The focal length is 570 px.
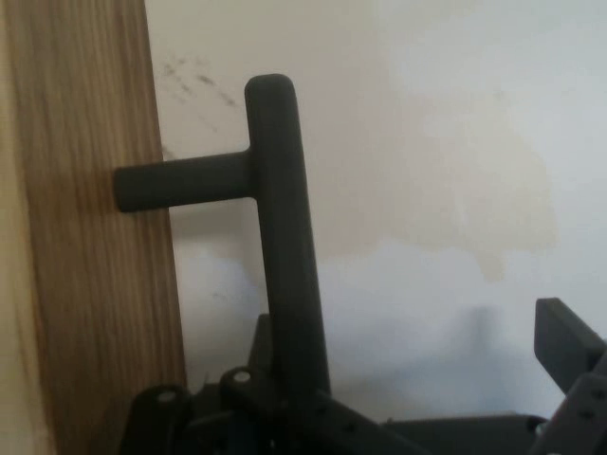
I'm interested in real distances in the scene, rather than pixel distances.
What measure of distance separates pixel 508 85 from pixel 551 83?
17 mm

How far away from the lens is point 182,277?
0.237 metres

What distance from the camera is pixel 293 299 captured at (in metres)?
0.157

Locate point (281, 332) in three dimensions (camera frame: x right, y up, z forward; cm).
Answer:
(-0.6, -2.9, 15.7)

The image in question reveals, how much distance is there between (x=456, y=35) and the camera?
23.3cm

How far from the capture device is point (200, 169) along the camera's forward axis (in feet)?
0.541

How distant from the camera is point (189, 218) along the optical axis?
23.8 centimetres

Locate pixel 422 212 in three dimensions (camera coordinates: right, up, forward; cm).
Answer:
(4.8, 0.6, 23.2)

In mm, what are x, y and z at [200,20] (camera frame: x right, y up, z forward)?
(-43, 86, 239)

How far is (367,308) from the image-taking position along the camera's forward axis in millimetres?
232

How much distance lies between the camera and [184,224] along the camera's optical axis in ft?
0.781

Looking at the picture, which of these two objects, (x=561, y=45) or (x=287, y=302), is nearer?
(x=287, y=302)

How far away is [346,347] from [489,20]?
0.144 m

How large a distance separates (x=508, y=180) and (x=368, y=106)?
0.064 m

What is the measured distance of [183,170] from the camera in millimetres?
165

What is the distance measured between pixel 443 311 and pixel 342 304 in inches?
1.58

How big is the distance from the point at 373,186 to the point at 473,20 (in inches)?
3.06

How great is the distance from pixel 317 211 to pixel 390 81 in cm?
6.1

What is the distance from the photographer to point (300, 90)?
0.776ft

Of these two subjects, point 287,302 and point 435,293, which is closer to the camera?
point 287,302
